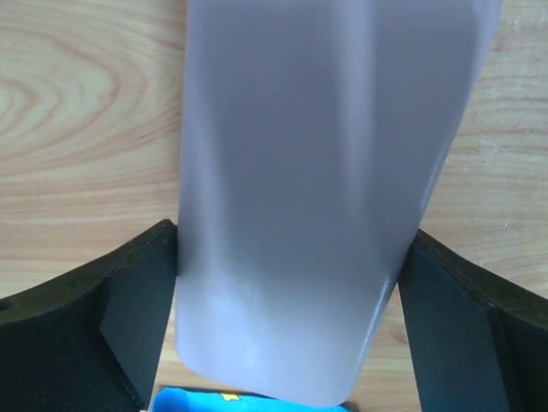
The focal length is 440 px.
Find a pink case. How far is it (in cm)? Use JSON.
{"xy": [343, 8], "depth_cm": 9.4}
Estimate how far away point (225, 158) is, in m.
0.115
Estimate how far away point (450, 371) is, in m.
0.097
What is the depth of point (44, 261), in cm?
19.0
